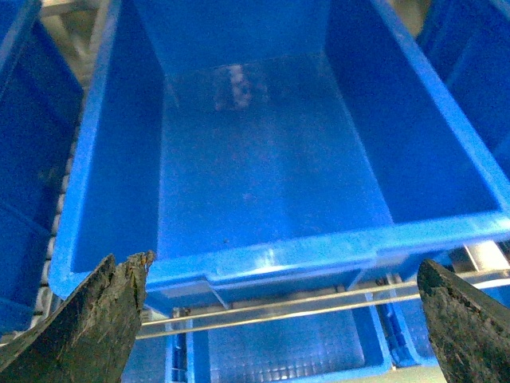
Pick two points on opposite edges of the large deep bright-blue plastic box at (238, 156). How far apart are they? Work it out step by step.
Physical span ~ 34.8 cm
Endpoints: (76, 156), (492, 156)
Apparent span = 492 - 76 = 416 px
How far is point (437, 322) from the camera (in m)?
0.088
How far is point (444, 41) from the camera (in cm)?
45.4
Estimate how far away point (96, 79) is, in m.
0.345
